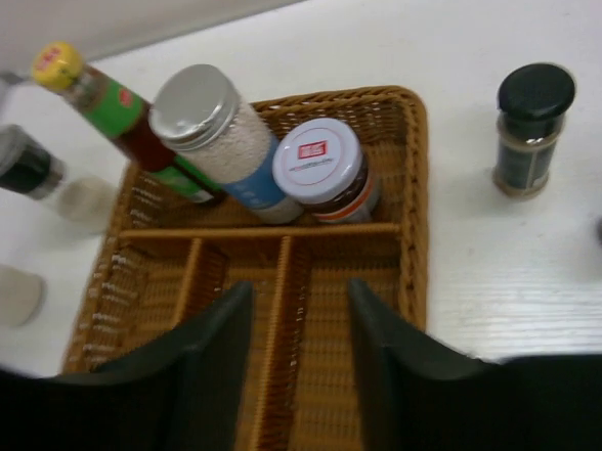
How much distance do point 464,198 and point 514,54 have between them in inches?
6.06

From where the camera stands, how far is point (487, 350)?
0.276 m

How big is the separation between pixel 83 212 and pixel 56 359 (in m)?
0.158

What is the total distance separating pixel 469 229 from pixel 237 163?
18.7 centimetres

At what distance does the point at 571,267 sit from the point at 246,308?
0.849 ft

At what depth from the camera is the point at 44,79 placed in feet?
0.861

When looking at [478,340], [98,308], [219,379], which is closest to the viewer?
[219,379]

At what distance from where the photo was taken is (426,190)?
28.0cm

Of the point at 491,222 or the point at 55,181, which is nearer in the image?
the point at 491,222

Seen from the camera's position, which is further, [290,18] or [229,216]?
[290,18]

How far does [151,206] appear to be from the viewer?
421mm

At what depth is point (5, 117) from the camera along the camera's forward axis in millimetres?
685

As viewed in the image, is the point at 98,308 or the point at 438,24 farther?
the point at 438,24

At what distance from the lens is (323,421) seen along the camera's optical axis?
291mm

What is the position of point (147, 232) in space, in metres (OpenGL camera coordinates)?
(-0.136, -0.006, -0.360)

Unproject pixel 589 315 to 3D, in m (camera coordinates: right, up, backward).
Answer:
(0.194, -0.061, -0.261)

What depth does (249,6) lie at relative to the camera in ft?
1.809

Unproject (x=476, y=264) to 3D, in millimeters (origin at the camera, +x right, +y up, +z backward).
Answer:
(134, -30, -303)

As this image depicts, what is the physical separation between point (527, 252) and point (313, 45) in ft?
1.079

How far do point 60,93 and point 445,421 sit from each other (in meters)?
0.309

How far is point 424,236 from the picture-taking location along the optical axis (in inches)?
10.45

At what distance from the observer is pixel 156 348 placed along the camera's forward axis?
0.279ft

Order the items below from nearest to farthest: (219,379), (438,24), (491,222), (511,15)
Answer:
(219,379) → (491,222) → (511,15) → (438,24)
